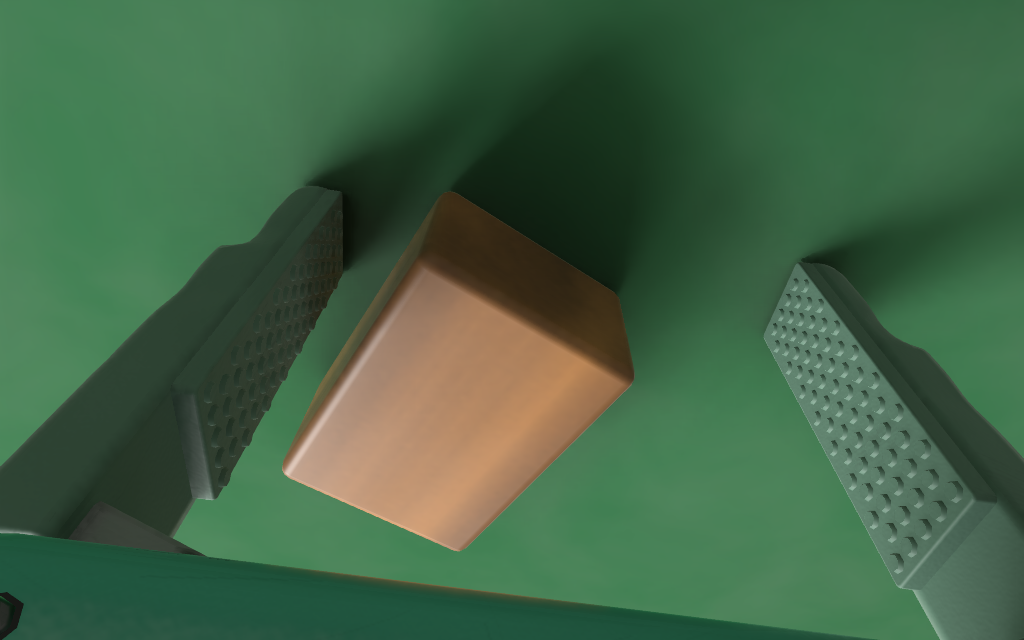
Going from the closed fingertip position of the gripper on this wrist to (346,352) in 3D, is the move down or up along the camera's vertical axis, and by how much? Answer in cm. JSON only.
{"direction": "down", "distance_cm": 2.0}

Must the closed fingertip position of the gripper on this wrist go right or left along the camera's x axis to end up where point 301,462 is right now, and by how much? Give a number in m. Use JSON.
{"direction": "left", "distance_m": 0.060}

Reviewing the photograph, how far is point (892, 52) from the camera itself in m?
0.117

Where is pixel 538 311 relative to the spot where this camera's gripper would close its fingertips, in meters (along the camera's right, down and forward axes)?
(-0.008, 0.011, -0.029)

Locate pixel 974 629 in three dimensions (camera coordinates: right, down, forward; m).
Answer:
(0.064, 0.043, 0.085)

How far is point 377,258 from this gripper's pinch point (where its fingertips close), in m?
0.045

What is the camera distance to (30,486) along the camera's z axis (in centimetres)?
6.2

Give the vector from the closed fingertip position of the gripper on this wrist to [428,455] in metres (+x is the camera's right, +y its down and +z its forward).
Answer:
(-0.031, 0.042, -0.011)

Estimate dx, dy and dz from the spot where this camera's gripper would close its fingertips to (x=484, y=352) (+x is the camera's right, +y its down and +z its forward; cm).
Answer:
(-1.8, 1.9, -2.7)

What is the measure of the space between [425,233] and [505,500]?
0.211 feet

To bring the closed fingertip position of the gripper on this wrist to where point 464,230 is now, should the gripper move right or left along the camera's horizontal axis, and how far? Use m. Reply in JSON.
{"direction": "left", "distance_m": 0.022}

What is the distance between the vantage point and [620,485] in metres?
0.185

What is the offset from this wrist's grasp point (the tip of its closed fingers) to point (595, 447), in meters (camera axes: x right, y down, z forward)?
(0.012, 0.049, 0.032)

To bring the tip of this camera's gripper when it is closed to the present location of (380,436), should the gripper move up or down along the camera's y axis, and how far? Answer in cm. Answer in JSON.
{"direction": "down", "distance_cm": 3.7}

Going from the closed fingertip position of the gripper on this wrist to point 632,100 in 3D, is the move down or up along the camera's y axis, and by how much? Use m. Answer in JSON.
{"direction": "up", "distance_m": 0.032}

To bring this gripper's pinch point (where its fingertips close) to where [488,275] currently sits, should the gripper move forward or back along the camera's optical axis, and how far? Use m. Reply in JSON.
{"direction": "back", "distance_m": 0.031}

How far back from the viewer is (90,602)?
0.042m

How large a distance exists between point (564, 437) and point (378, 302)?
0.162 feet

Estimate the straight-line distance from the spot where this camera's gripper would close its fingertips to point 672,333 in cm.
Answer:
3.4

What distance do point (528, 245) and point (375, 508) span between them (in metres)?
0.071
